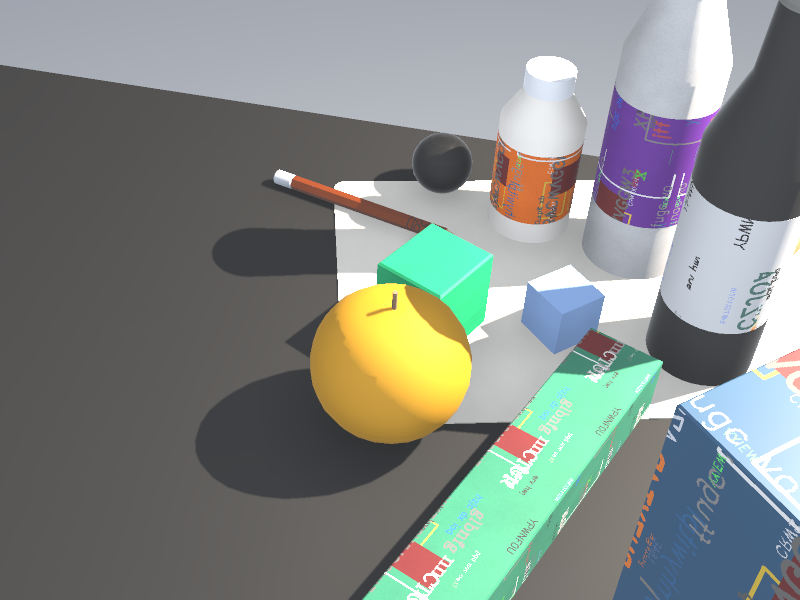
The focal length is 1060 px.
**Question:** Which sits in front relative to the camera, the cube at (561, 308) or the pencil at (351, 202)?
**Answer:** the cube

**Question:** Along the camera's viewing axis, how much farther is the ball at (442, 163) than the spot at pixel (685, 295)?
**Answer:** roughly 122 mm

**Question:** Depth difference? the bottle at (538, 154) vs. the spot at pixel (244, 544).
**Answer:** roughly 132 mm

